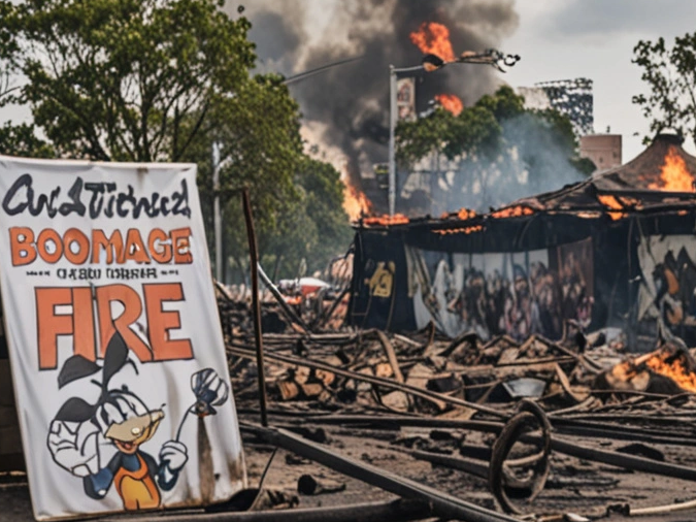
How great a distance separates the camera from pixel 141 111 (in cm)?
3746

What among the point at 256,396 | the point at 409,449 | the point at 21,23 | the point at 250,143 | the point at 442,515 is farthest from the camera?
the point at 250,143

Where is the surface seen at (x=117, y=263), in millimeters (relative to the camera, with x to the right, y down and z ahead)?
(-1544, 18, 8857)

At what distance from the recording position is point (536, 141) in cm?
7945

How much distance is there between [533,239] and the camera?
36.7 meters

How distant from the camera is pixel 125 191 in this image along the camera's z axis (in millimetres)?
9002

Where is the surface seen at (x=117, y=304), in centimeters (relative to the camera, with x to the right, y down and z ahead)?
(-153, 29, 875)

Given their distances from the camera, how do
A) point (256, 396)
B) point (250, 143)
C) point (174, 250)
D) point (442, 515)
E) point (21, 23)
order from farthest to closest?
point (250, 143) > point (21, 23) > point (256, 396) > point (174, 250) > point (442, 515)

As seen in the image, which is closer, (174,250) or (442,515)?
(442,515)

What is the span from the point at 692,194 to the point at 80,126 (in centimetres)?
1682

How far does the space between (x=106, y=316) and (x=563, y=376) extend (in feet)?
28.4

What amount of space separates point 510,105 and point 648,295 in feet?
155

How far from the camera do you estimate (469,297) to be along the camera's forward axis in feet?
133

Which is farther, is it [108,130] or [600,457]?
[108,130]

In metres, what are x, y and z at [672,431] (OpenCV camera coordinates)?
(3.33, 1.75, 13.20)

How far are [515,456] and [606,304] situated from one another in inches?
933

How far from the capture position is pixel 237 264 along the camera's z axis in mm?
75864

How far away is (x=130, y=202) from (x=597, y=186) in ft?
89.0

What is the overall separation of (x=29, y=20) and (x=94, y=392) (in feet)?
96.6

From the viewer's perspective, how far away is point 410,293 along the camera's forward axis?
44.6 meters

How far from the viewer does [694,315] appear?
100ft

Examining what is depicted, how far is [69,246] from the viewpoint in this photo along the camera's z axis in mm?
8728
